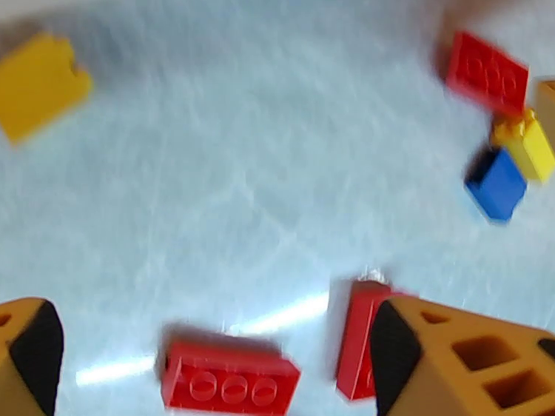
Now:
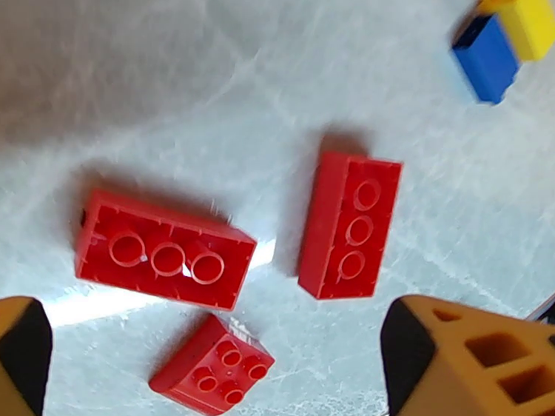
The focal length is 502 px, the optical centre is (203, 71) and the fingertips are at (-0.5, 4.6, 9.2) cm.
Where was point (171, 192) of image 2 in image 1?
[234, 342]
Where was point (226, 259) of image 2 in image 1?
[278, 384]
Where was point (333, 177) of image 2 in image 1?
[361, 308]
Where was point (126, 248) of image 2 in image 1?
[202, 387]
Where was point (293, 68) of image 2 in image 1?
[328, 231]
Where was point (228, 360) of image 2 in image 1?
out of view
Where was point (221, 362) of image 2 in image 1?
out of view
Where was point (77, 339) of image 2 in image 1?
out of view
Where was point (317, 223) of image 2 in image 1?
[350, 345]
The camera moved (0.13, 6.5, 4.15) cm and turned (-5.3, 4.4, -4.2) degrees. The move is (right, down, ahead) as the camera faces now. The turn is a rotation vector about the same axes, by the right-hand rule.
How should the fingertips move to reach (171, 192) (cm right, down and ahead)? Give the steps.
Match in image 1: (234, 342)
Lens distortion: too large to triangulate
Estimated depth ≈ 19.8 cm
Right of the camera = (x - centre x) × depth / focal length = (171 - 203) × 19.8 / 502 = -1.3 cm
Down from the camera = (y - centre y) × depth / focal length = (192 - 71) × 19.8 / 502 = 4.8 cm
From the fingertips = (right, down, depth) - fingertips = (-1.3, 4.8, 19.8) - (-0.5, 4.6, 9.2) = (-0.8, 0.2, 10.6) cm
Between the fingers? no
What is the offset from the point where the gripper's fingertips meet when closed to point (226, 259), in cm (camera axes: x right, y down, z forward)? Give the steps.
Match in image 1: (278, 384)
Lens distortion: too large to triangulate
Estimated depth ≈ 18.4 cm
Right of the camera ≈ 0.9 cm
Down from the camera ≈ 7.3 cm
From the fingertips = (right, down, depth) - fingertips = (0.9, 7.3, 18.4) - (-0.5, 4.6, 9.2) = (1.4, 2.7, 9.2) cm
Between the fingers? no
